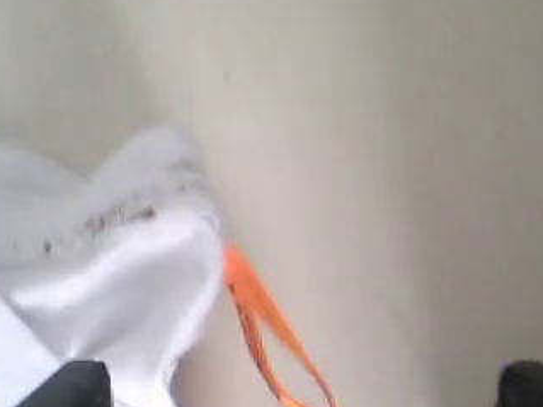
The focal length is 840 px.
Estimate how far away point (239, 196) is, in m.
0.25
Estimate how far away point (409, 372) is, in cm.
24.4
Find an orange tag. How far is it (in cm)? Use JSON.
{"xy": [254, 302], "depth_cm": 23.9}
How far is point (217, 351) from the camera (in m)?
0.23
